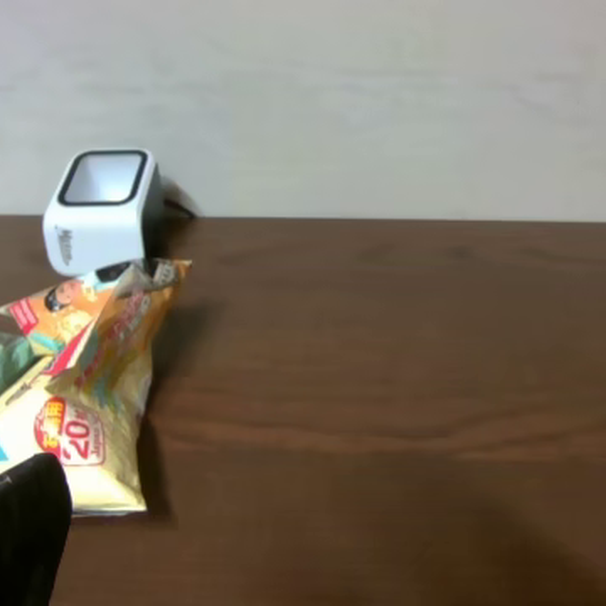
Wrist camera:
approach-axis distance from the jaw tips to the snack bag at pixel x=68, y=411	5.7 inches
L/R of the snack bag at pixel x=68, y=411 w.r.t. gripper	left
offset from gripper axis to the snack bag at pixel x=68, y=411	left by 5.1 inches, then down by 3.4 inches
